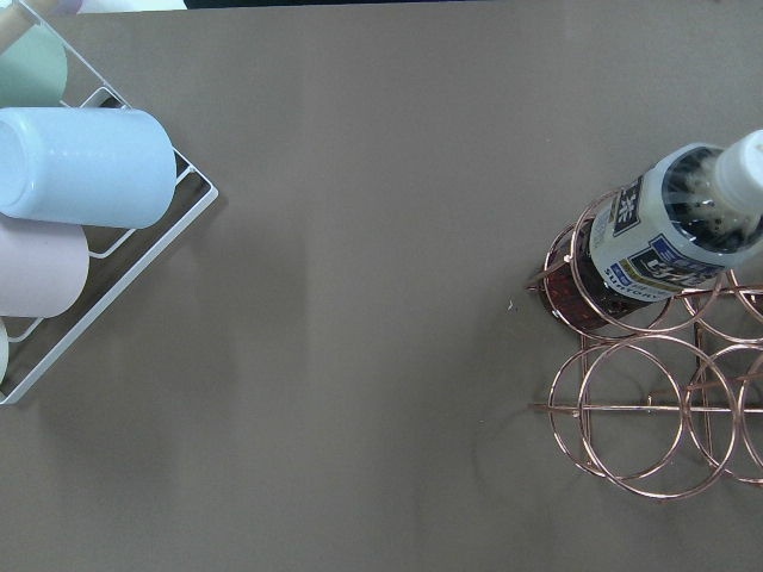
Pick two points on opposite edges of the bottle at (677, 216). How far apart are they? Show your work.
Real span ~ 6.0 cm
Edges: (653, 167), (709, 279)
Span in the image = sqrt((709 - 653)**2 + (279 - 167)**2) = 125 px
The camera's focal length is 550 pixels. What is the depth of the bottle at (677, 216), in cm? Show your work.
Depth = focal length * real span / span in the image = 550 * 6.0 / 125 = 26.4 cm
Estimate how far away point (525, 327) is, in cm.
42.4
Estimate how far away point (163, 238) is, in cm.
43.1
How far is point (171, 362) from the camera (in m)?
0.424
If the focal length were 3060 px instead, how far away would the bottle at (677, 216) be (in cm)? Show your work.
Depth = focal length * real span / span in the image = 3060 * 6.0 / 125 = 146.9 cm
